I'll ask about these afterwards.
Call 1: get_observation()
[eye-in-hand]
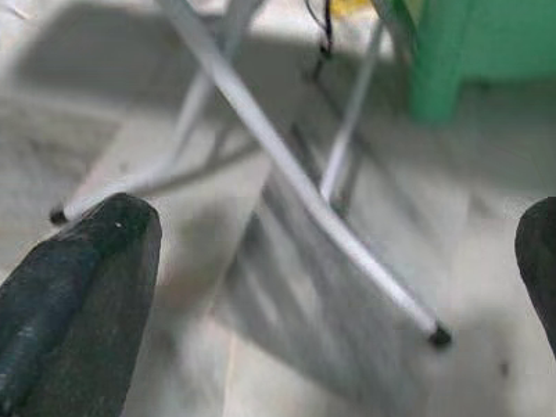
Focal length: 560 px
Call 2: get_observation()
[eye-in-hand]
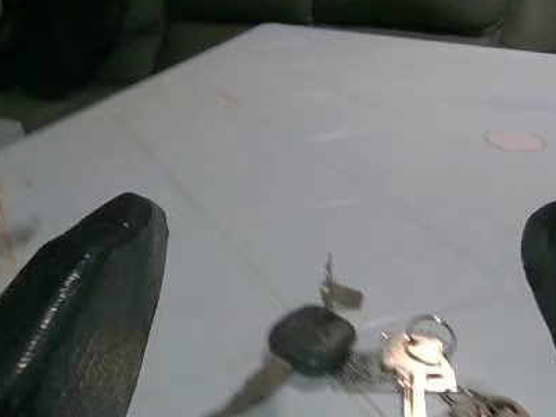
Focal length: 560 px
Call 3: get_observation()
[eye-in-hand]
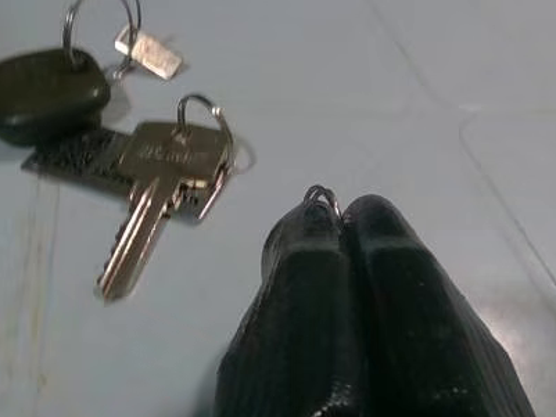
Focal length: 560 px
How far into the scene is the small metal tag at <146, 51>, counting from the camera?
The depth is 173 millimeters.
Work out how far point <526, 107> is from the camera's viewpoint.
Its depth is about 174 millimeters.
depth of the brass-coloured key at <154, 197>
Estimated at 128 millimeters.
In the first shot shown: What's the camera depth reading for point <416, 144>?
Close to 921 millimeters.
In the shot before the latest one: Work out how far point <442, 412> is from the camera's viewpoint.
Approximately 207 millimeters.
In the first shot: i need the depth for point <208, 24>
It's 1105 millimeters away.
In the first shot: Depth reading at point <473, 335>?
Its depth is about 752 millimeters.
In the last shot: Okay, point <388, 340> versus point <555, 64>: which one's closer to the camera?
It looks like point <388, 340> is nearer.
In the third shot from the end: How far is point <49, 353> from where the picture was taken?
The depth is 61 millimeters.
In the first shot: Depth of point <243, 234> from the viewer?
The camera is 860 millimeters from point <243, 234>.
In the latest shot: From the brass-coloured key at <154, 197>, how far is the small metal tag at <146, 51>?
~65 millimeters
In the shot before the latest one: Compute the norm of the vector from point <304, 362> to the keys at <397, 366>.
38 millimeters or so.
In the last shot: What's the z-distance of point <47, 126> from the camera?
140 millimeters.
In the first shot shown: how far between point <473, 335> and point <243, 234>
Straight line: 360 millimeters.
